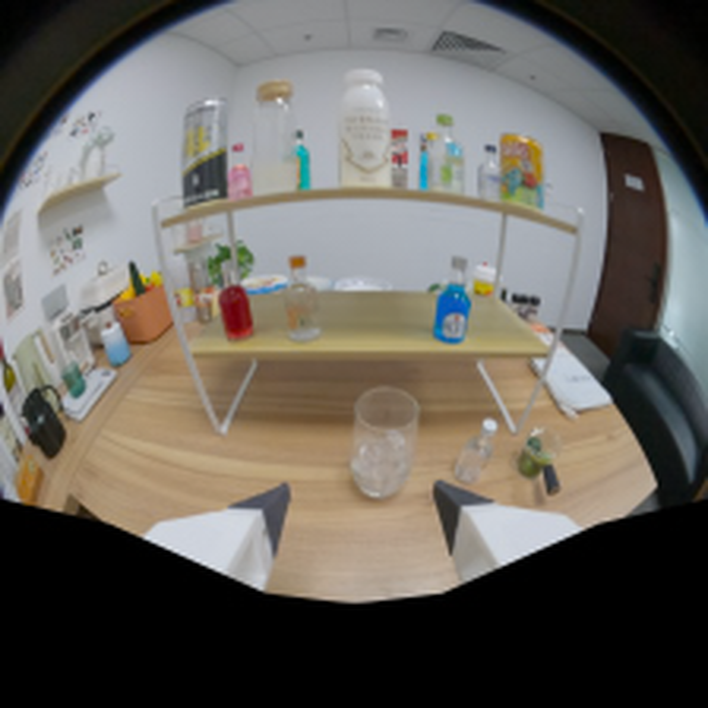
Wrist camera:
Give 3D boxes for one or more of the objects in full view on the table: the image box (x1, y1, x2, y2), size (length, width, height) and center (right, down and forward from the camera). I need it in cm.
1. clear drinking glass: [351, 386, 420, 499], [7.3, 6.5, 13.4], [3.2, 11.0, 29.3] cm

